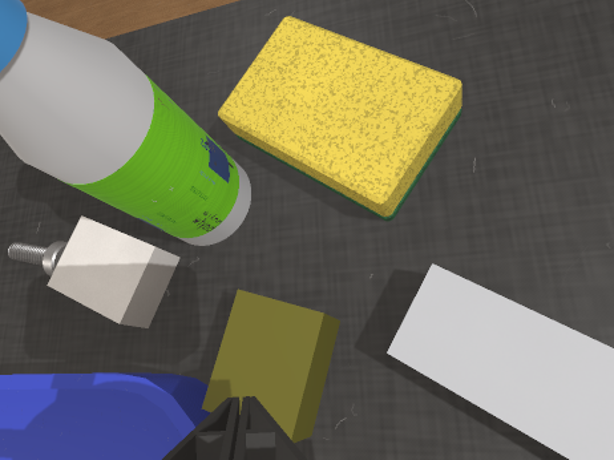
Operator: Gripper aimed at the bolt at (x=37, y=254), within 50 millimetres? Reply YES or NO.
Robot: NO
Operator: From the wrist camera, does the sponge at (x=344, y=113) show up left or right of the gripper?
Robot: The sponge at (x=344, y=113)? right.
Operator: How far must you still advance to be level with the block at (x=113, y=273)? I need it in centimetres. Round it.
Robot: Still 8 centimetres.
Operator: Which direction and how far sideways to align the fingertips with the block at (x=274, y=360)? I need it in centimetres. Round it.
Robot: Looks like 1 centimetre right.
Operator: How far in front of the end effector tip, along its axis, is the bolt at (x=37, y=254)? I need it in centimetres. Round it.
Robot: Looks like 11 centimetres.
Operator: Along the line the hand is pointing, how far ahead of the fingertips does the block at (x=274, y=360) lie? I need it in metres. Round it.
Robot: The block at (x=274, y=360) is 0.03 metres ahead.
